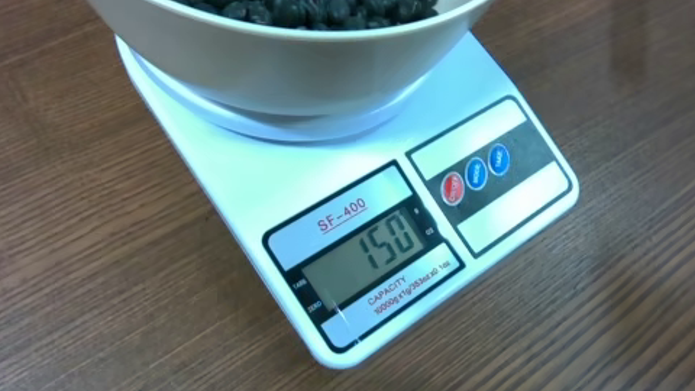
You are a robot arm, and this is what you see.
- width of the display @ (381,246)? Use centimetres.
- ~2.1 centimetres
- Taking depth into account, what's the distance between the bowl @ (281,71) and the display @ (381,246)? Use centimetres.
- ~8.5 centimetres
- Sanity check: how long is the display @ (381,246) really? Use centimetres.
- ~5.1 centimetres
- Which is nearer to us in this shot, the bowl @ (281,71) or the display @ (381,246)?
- the bowl
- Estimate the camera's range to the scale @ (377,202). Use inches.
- ~7.8 inches
